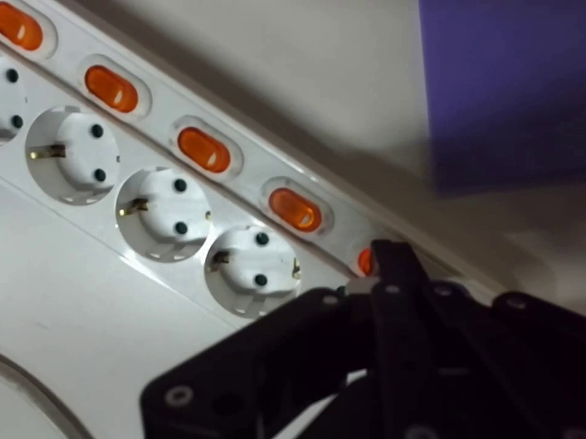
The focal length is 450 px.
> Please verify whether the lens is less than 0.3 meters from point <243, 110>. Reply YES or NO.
YES
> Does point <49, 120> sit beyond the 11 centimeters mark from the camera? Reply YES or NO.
YES
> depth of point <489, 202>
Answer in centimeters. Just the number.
19.6
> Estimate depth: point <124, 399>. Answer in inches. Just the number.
9.9
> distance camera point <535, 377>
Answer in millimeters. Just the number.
83
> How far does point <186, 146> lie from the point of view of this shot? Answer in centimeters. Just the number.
17.3
